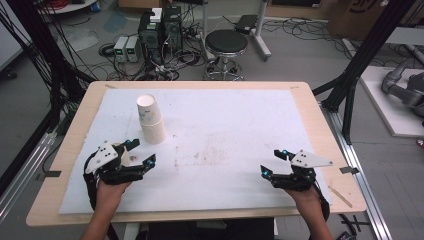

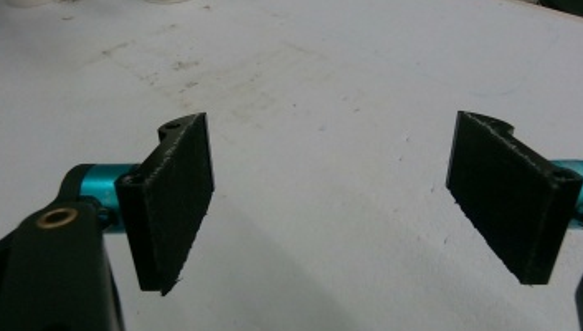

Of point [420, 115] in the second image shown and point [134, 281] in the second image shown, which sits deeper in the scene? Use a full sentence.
Comparing point [420, 115] in the second image shown with point [134, 281] in the second image shown, the object at greater depth is point [420, 115] in the second image shown.
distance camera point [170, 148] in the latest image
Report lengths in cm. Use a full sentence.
The estimated depth of point [170, 148] in the latest image from the camera is 8.8 centimetres.
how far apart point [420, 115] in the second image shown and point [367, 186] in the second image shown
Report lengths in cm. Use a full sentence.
The distance of point [420, 115] in the second image shown from point [367, 186] in the second image shown is about 7.9 centimetres.
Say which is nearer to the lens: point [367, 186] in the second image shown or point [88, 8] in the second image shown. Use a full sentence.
Between point [367, 186] in the second image shown and point [88, 8] in the second image shown, the one closer to the camera is point [367, 186] in the second image shown.
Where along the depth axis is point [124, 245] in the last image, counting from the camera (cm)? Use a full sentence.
From where the picture was taken, point [124, 245] in the last image is about 18.0 centimetres away.
